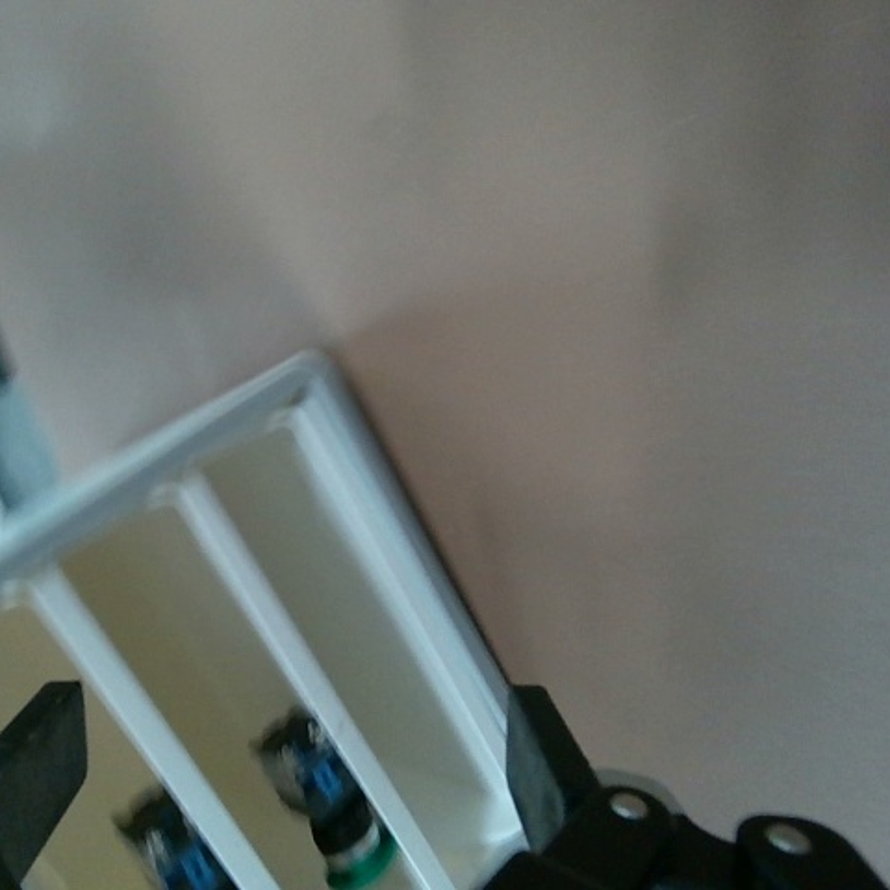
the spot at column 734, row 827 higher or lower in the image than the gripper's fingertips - Lower
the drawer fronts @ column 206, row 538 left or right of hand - Left
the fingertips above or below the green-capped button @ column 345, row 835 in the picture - Above
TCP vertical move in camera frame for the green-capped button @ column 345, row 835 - Down
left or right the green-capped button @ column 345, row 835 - Right
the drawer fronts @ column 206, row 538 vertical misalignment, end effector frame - Up 1.5 cm
